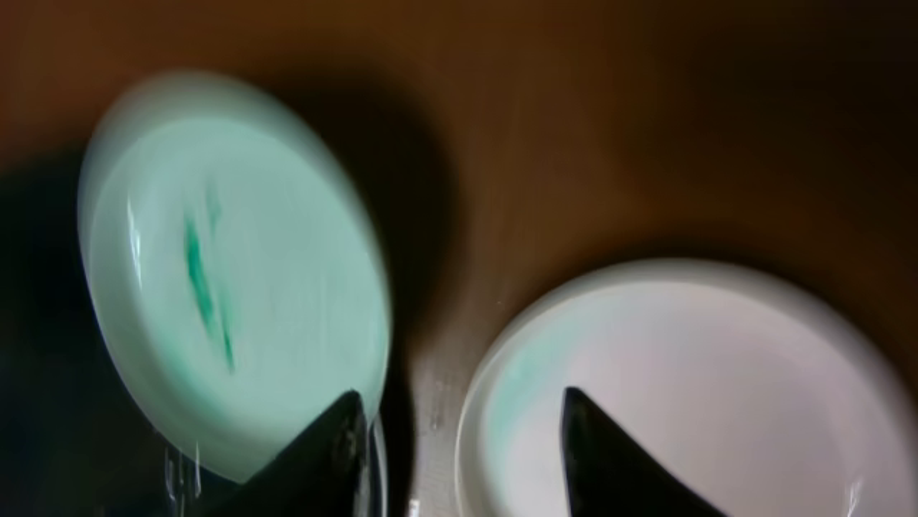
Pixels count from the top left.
fingertip approach distance the plate near column 748, row 387: 9 centimetres
lateral move to align with the plate near column 748, row 387: right by 13 centimetres
